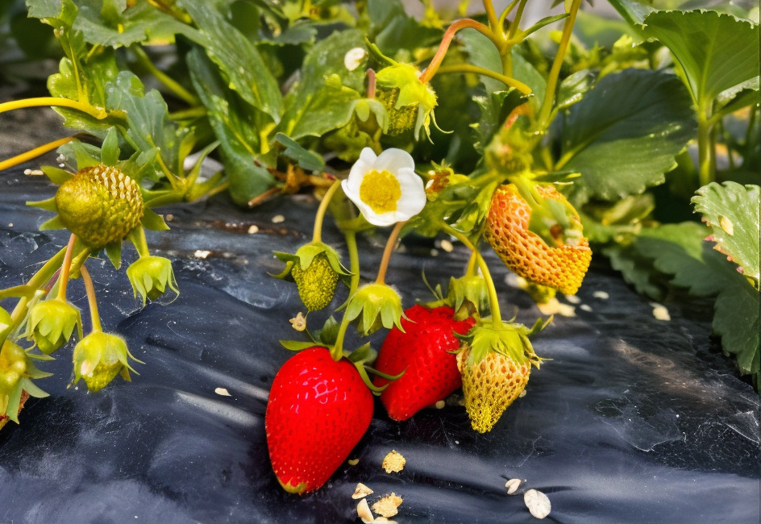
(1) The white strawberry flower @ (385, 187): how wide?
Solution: Around 1.0 in.
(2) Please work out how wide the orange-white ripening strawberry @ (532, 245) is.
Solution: Around 1.1 in.
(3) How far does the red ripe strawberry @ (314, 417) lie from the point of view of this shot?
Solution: Around 10.0 in.
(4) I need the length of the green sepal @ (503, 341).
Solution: Around 1.1 in.
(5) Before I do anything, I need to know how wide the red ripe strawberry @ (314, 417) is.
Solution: Around 1.2 in.
